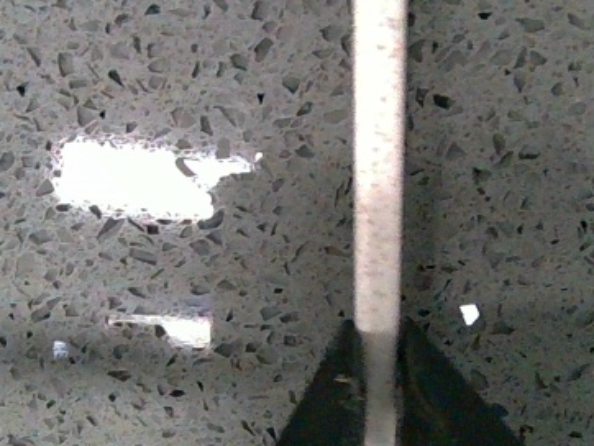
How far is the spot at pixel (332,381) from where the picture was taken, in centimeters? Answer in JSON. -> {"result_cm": 8.4}
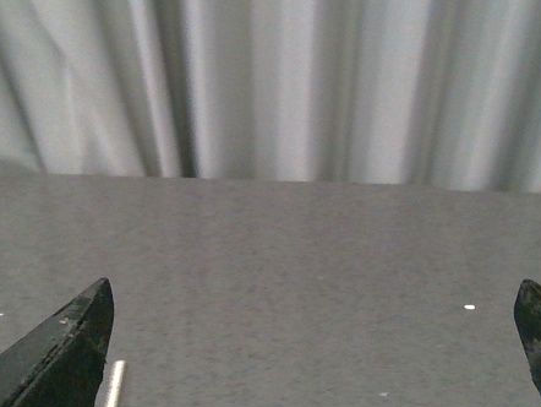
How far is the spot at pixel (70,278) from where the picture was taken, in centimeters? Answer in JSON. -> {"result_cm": 50.2}
